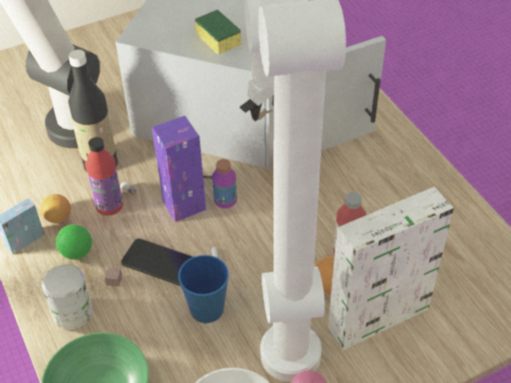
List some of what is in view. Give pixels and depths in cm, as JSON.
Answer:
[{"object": "phone", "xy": [155, 260], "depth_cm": 163.0}, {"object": "can", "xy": [67, 296], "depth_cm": 145.7}]

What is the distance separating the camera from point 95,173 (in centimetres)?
162.7

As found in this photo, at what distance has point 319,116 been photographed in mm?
1039

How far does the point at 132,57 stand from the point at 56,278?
1.624 ft

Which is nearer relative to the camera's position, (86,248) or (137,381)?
(137,381)

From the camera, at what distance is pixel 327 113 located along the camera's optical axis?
175.8 centimetres

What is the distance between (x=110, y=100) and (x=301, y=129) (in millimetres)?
1015

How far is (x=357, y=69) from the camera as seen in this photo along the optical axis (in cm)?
170.4

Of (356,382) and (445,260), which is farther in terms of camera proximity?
(445,260)

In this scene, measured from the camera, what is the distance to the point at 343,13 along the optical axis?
3.564 m

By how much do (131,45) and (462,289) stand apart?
31.93 inches

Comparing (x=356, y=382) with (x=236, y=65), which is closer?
(x=356, y=382)

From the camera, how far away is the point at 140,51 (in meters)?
1.679

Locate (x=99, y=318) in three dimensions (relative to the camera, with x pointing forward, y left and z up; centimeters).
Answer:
(155.1, 29.2, -23.8)

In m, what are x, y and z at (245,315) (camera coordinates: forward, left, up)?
(1.551, 0.019, -0.232)

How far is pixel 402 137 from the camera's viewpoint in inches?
73.38

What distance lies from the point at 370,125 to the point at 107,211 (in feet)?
2.002

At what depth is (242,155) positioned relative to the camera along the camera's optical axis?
1.804 meters
